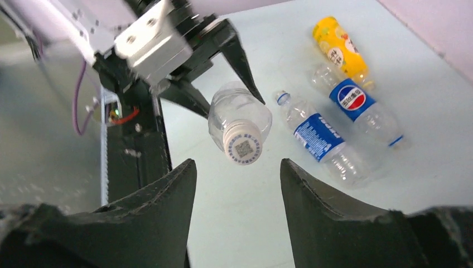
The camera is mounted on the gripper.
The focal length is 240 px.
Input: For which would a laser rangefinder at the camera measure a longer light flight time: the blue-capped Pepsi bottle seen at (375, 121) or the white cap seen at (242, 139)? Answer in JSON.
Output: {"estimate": "the blue-capped Pepsi bottle"}
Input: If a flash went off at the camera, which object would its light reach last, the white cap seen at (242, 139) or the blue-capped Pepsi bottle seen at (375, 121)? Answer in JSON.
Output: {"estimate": "the blue-capped Pepsi bottle"}
